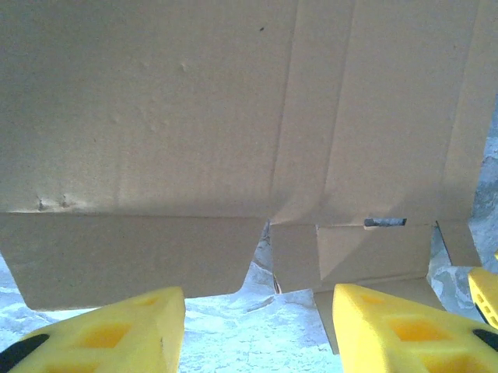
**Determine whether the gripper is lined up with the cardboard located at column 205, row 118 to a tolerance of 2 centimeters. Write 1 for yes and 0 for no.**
0

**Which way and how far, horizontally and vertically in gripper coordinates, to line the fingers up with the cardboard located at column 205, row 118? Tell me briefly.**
It's 3.2 centimeters left and 2.9 centimeters up.

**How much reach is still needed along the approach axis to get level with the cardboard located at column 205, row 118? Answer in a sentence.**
The along-axis distance from the fingertips to the cardboard located at column 205, row 118 works out to 11.6 centimeters.

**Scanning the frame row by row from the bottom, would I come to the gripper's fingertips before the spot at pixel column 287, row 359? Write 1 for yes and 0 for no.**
0.

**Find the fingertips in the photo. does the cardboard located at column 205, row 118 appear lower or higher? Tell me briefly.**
The cardboard located at column 205, row 118 is higher in the photo.

